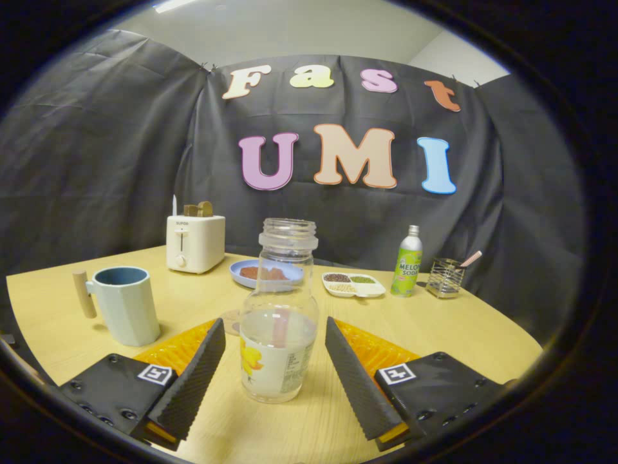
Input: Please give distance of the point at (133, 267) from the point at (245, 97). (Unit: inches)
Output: 46.5 inches
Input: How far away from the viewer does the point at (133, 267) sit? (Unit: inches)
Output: 8.3 inches
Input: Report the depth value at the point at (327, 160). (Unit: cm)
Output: 87.3 centimeters
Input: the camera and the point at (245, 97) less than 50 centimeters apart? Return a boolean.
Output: False
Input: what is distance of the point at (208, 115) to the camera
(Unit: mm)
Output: 965 millimeters
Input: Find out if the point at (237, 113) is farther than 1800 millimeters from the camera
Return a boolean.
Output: False
